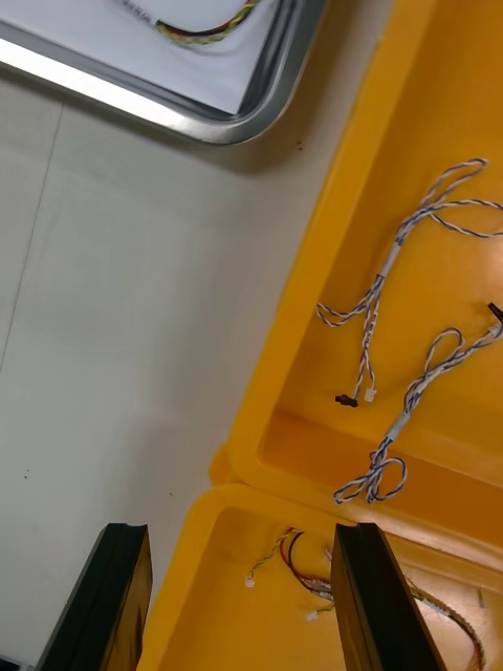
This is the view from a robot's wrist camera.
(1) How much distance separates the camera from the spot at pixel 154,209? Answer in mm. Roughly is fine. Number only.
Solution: 253
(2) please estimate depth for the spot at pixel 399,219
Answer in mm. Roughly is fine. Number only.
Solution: 242
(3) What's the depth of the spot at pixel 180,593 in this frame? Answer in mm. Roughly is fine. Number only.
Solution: 241
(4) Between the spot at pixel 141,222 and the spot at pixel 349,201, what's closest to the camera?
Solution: spot at pixel 349,201
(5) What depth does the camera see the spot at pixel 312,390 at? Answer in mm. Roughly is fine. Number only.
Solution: 272
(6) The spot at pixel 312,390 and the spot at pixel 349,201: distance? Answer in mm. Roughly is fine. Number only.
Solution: 131
